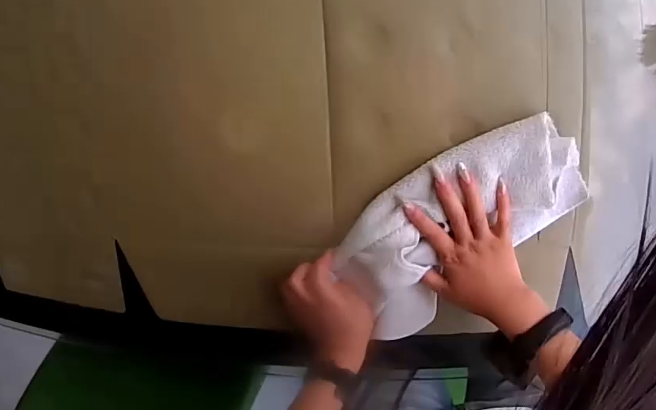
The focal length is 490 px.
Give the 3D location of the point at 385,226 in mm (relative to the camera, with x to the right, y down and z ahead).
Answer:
(57, 22, 482)

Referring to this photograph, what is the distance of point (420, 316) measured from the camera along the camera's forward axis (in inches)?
20.74

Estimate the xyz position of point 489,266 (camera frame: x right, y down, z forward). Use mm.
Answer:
(158, 63, 459)

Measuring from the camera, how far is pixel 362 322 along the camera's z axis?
0.520m

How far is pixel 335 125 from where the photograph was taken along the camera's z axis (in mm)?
495

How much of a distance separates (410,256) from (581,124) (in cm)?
22.6

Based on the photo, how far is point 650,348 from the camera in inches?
6.45

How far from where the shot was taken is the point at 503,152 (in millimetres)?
448

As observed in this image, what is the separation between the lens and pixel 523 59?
1.434 feet

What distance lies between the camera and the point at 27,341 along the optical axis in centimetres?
171.3

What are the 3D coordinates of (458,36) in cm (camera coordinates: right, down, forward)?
(12.8, -16.0, 43.7)

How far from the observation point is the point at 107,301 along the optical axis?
60.6 cm

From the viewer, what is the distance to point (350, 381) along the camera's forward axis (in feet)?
1.688
